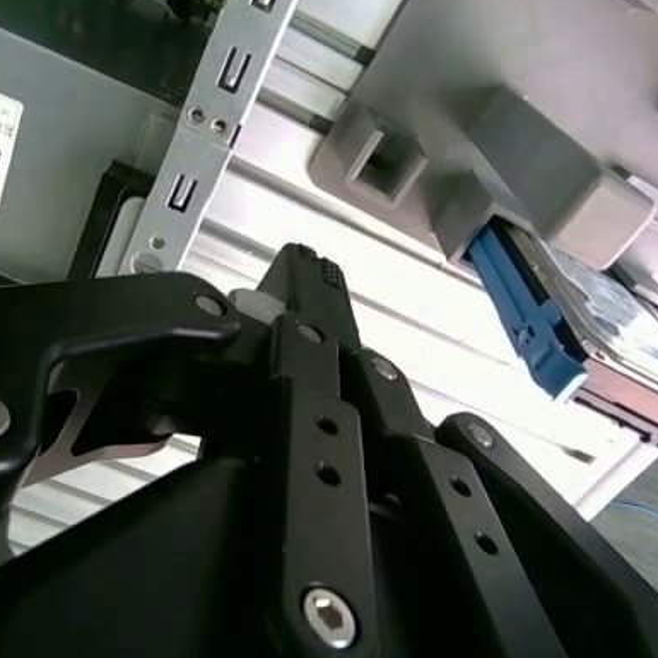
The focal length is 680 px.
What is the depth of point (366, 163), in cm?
34.0
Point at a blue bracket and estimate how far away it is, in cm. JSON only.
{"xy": [530, 320], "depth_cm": 26.9}
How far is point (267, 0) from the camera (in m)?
0.17
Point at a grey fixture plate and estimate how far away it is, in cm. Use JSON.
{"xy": [503, 12], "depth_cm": 31.8}
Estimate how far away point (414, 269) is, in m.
0.40
